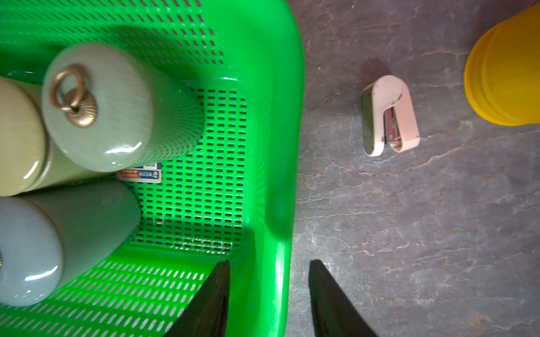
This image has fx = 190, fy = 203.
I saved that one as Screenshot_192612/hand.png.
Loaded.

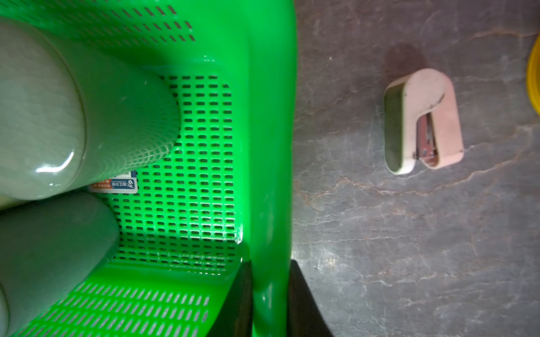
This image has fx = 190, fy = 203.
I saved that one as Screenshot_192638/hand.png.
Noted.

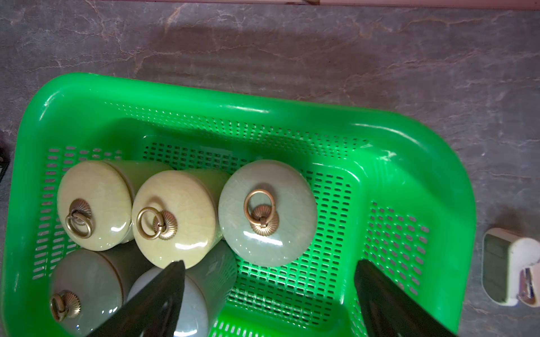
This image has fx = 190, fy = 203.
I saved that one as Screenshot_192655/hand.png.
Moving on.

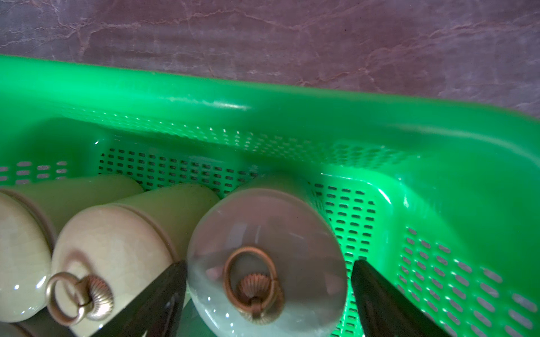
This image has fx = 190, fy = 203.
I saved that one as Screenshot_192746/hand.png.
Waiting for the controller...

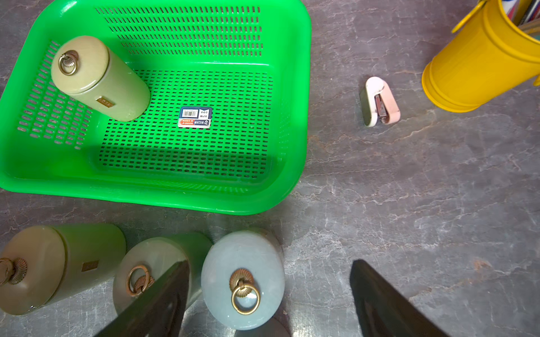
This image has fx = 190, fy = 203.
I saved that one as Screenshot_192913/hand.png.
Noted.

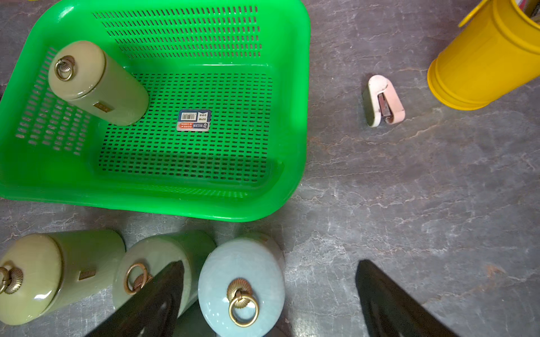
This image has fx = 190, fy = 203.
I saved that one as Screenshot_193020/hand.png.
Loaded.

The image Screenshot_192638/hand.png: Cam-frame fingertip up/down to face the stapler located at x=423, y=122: Up.
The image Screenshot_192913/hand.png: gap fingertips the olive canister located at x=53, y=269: 24 cm.
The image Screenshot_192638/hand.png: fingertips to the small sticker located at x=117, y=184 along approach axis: 9 cm.
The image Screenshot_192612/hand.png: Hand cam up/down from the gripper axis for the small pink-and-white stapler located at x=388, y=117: Up.
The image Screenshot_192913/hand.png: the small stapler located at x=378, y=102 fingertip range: 28 cm.
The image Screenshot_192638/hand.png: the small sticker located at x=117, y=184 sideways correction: 15 cm to the left.
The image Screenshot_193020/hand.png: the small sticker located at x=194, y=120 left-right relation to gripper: Left.
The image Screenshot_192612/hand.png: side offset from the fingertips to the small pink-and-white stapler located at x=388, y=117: 11 cm to the right.
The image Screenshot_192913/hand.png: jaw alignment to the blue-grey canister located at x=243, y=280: 2 cm to the left, 7 cm down.
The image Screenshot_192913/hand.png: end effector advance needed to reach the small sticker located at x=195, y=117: 25 cm.
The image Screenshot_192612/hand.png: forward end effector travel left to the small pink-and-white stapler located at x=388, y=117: 11 cm.
